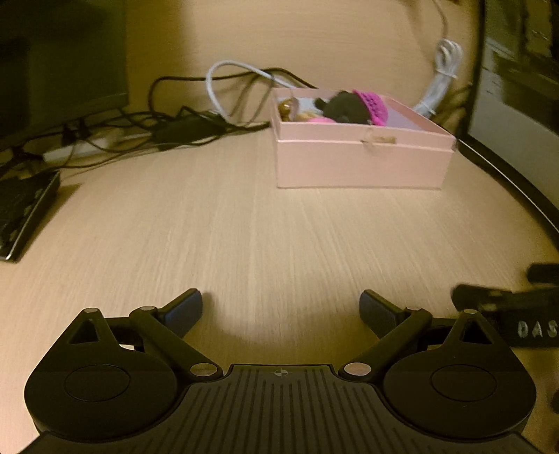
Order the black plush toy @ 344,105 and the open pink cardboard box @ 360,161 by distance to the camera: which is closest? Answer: open pink cardboard box
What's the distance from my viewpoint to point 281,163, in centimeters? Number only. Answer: 25
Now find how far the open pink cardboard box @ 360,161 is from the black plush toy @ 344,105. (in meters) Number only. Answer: 0.11
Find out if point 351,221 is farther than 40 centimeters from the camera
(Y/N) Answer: N
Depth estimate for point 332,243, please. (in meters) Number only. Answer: 0.21
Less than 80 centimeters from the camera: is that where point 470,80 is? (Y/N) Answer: Y
